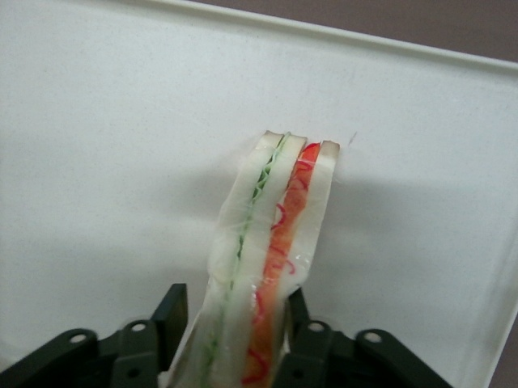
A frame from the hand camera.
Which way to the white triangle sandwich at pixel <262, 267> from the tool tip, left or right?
right
